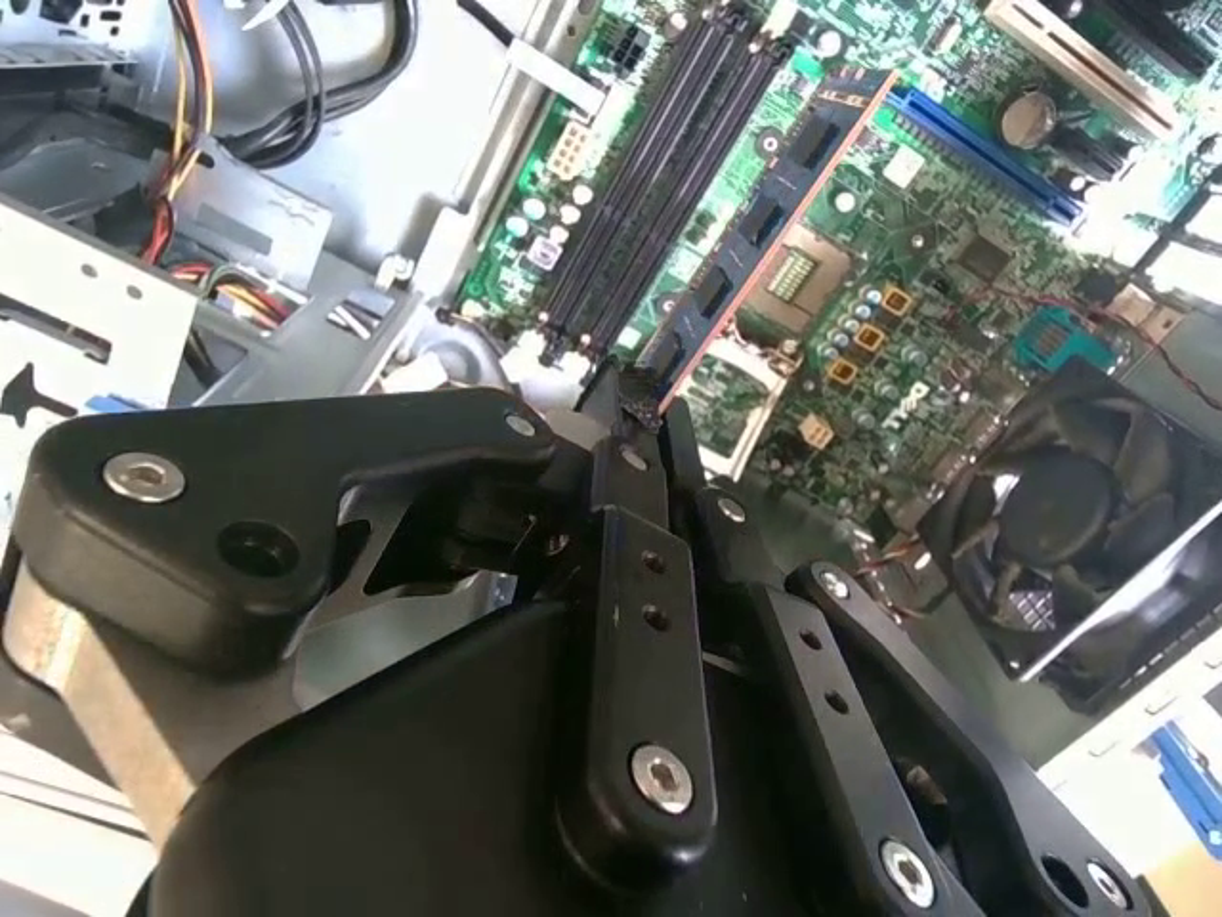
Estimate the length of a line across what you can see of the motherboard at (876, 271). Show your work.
Physical size ≈ 29.3 cm
Opposite edges: (470, 271), (1200, 271)
Size in the image = 1200 − 470 = 730 px
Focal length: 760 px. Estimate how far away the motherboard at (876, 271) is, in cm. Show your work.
Distance from the camera = focal length × physical size / size in the image = 760 × 29.3 / 730 = 30.5 cm
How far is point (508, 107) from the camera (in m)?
0.300
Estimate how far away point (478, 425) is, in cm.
10.8
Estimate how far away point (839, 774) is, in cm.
7.1
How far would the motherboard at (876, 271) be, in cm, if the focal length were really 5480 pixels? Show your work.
Distance from the camera = focal length × physical size / size in the image = 5480 × 29.3 / 730 = 220.0 cm
